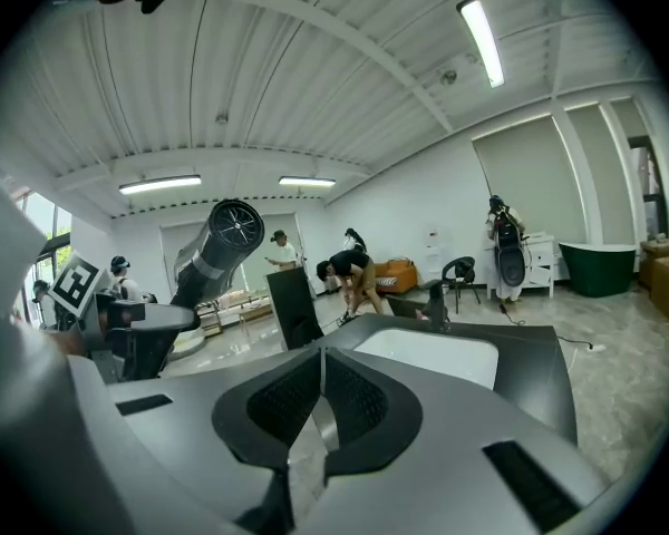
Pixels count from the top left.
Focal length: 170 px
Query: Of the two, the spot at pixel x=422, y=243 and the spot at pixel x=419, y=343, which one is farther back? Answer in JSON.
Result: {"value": "spot at pixel x=422, y=243"}
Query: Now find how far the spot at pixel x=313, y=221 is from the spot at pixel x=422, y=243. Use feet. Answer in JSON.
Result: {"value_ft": 9.9}
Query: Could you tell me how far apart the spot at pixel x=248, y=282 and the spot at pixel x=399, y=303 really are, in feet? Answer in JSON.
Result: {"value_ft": 11.9}
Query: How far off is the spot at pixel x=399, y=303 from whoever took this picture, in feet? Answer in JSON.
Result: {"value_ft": 4.4}
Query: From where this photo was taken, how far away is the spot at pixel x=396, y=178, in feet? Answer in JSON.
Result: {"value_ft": 10.6}
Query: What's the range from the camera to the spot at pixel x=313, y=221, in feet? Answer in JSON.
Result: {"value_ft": 15.8}
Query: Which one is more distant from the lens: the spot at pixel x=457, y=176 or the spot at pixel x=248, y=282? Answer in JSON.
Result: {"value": "spot at pixel x=248, y=282"}
